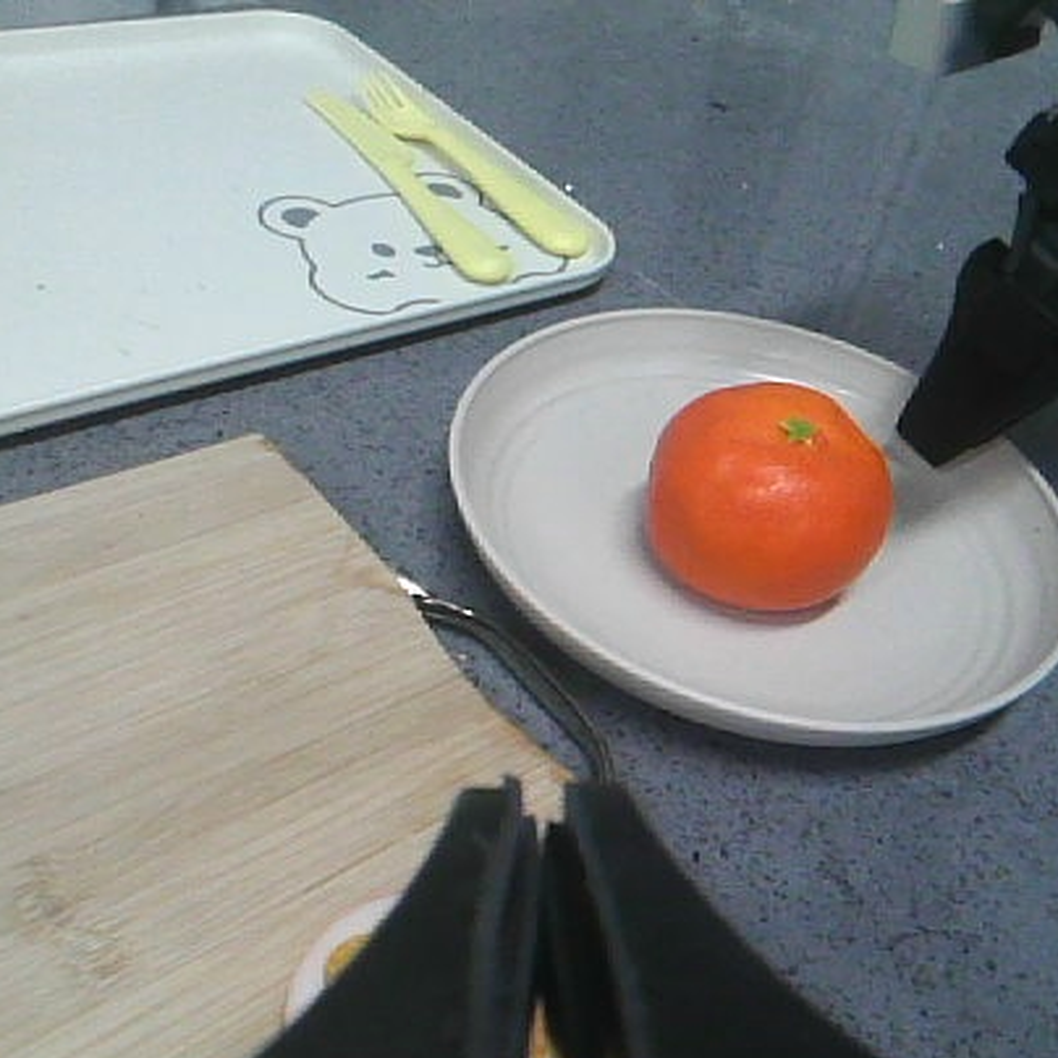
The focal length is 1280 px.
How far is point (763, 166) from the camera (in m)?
0.641
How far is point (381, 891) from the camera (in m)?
0.282
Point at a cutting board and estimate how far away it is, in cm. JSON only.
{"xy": [56, 760], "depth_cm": 29.4}
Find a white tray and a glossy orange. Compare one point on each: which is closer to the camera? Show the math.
White tray: at (69, 221), depth: about 48.5 cm
Glossy orange: at (766, 477), depth: about 35.8 cm
Depths: 35.8 < 48.5
Answer: glossy orange
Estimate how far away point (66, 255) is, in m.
0.468
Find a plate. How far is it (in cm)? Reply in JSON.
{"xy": [965, 614], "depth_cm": 40.4}
